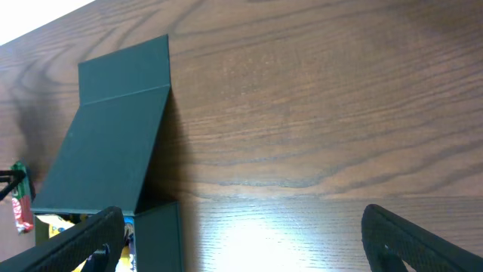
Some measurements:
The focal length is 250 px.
Does aligning the hand with the lid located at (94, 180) involve moving right? Reply YES or NO.
=> NO
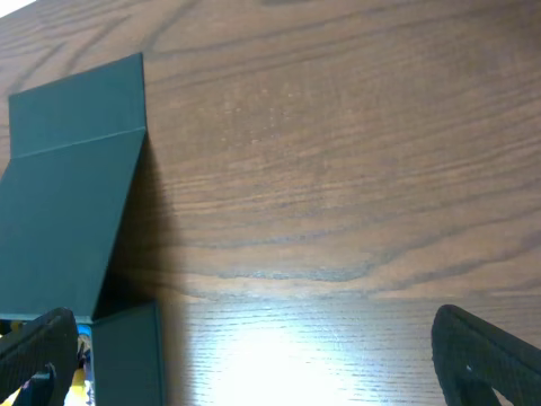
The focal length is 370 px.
Does aligning the hand with the lid located at (33, 268) involve moving right? Reply YES or NO.
=> NO
